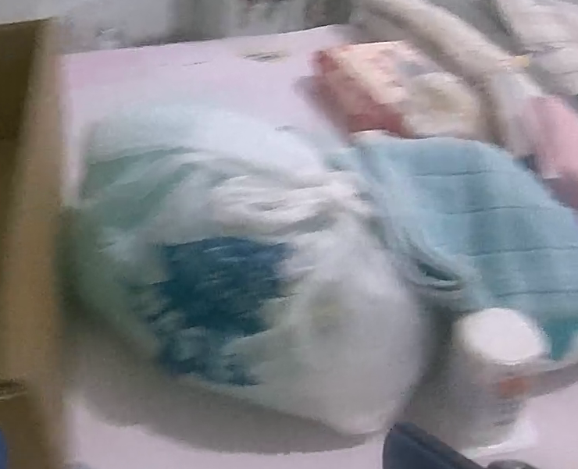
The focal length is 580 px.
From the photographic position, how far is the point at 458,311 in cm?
30.8

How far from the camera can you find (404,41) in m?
0.673

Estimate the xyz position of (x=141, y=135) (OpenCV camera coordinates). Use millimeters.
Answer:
(-81, -56, 313)

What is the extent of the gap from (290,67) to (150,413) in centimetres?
48.5

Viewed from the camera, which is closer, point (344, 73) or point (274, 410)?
point (274, 410)

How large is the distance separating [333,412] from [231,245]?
101 millimetres

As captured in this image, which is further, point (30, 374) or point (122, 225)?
point (122, 225)

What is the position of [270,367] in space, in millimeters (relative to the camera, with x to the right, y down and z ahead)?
(-8, 64, 277)

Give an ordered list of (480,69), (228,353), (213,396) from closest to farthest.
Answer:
(228,353) < (213,396) < (480,69)

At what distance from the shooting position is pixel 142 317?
0.295 metres

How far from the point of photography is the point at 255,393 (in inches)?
11.14

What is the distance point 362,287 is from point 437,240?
0.086 metres

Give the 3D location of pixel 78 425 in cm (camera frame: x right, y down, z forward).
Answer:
(-11.4, 10.4, 29.0)

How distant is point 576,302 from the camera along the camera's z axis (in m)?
0.322

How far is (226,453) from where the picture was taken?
28.9cm

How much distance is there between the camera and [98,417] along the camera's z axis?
296 millimetres

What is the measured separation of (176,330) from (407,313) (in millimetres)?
118

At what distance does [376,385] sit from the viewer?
291 mm

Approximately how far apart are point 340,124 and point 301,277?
326 mm

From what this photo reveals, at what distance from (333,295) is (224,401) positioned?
0.092 metres

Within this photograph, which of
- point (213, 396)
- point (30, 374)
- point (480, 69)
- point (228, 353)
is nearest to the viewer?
point (30, 374)

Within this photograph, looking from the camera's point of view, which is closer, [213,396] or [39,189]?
[39,189]

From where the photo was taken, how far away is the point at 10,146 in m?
0.477
